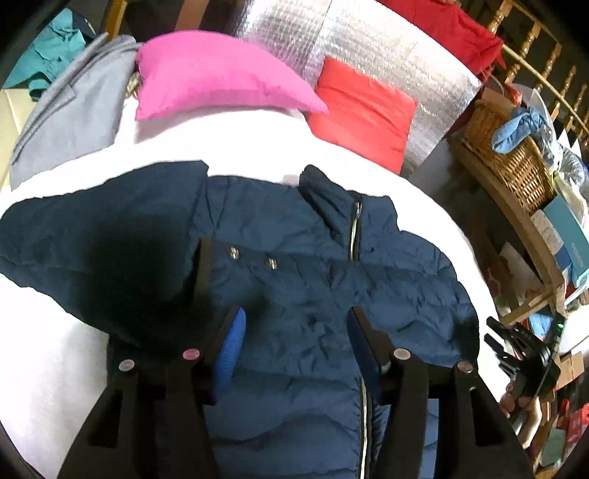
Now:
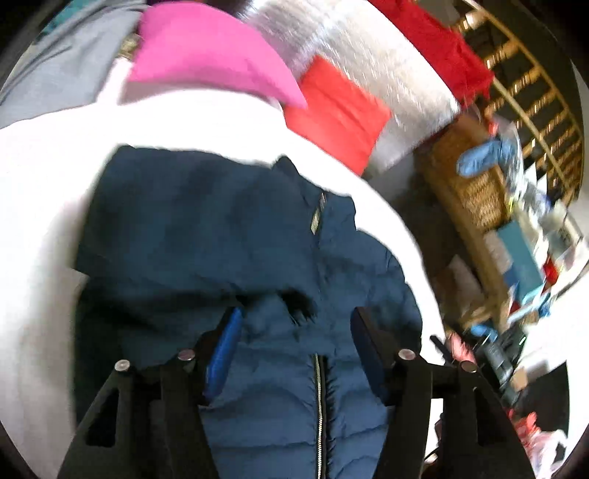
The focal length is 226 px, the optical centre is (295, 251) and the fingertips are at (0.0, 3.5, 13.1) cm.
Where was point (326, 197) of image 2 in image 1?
[362, 202]
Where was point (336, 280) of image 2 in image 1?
[379, 292]
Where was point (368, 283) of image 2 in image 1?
[416, 289]
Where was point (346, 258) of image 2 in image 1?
[391, 265]
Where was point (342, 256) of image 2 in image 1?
[387, 264]
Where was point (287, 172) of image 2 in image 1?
[316, 182]
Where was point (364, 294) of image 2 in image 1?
[411, 302]
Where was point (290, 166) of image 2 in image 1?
[318, 174]
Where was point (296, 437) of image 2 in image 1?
[337, 464]
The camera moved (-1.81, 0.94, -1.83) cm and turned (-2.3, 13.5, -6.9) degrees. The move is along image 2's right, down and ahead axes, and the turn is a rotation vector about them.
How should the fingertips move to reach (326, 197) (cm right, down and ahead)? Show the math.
Match in image 1: (362, 202)
Lens distortion: too large to triangulate
Estimated depth ≈ 34.5 cm
Right of the camera ≈ 4.9 cm
Down from the camera ≈ -8.4 cm
From the fingertips = (right, down, depth) - fingertips = (4.9, -8.4, 34.5) - (0.0, 3.5, 13.1) = (4.9, -11.9, 21.4) cm
Between the fingers? no
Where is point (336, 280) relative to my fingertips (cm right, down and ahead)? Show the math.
Match in image 1: (379, 292)
Lens distortion: too large to triangulate
Estimated depth ≈ 31.9 cm
Right of the camera ≈ 5.9 cm
Down from the camera ≈ 4.2 cm
From the fingertips = (right, down, depth) - fingertips = (5.9, 4.2, 31.9) - (0.0, 3.5, 13.1) = (5.9, 0.7, 18.8) cm
Between the fingers? no
